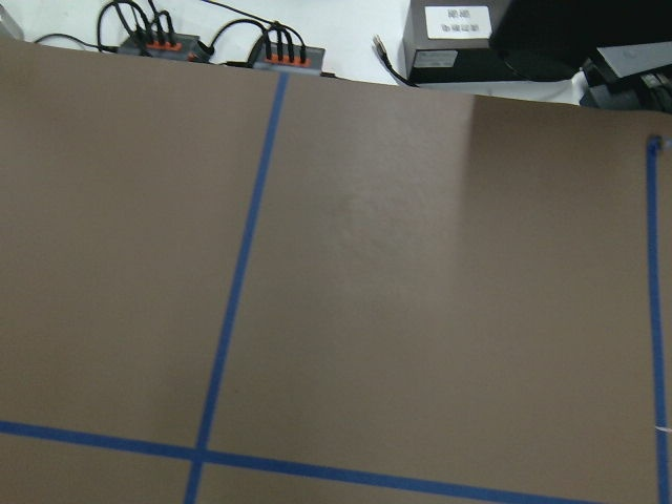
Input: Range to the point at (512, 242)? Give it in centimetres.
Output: Around 48.3 centimetres
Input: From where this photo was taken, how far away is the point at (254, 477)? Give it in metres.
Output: Around 0.415 metres
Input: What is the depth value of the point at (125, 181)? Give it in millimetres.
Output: Around 499 millimetres
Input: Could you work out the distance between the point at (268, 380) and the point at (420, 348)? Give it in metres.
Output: Around 0.143 metres
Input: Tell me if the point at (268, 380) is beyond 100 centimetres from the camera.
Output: No
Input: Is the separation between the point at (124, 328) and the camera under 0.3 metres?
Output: No
